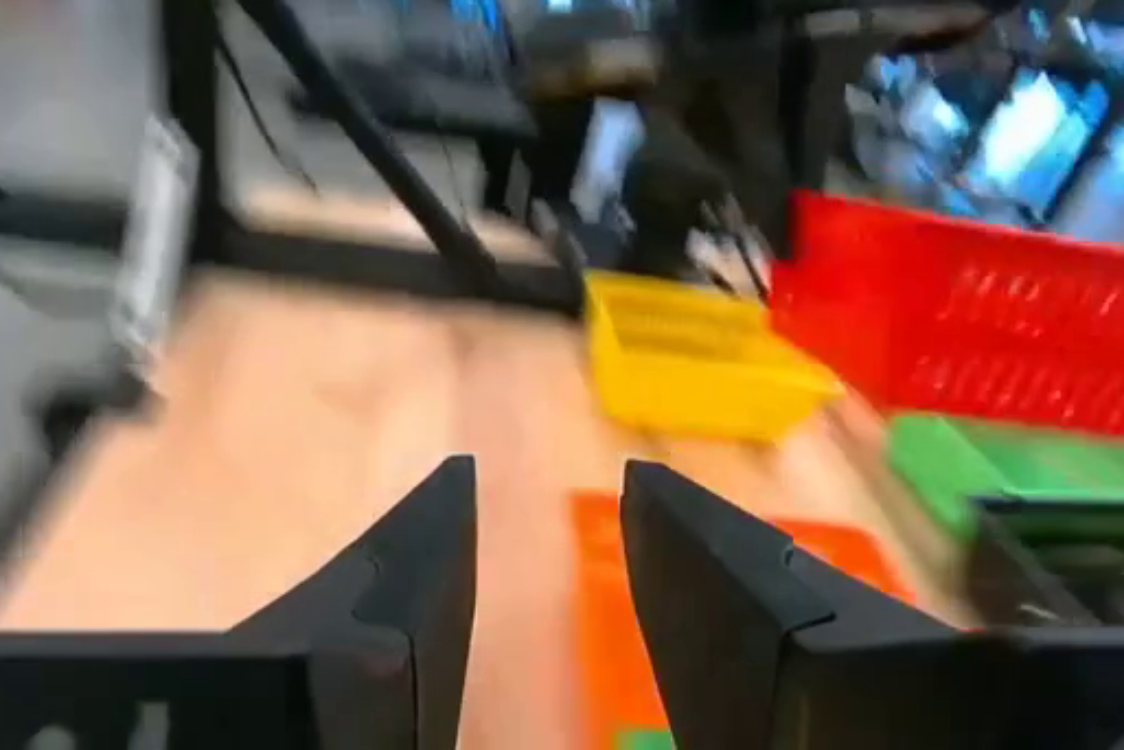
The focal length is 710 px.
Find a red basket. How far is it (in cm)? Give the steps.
Position in the image: (984, 321)
Edges: (976, 416), (1003, 229)
Span in pixels = sqrt((1003 - 976)**2 + (416 - 229)**2) = 189 px
True span ~ 5.0 cm
Distance from the camera = focal length * true span / span in pixels = 710 * 5.0 / 189 = 18.8 cm
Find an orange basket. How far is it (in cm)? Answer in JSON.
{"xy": [623, 713], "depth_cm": 29.9}
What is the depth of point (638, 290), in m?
0.533
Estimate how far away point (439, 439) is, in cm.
42.8
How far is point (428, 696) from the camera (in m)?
0.066
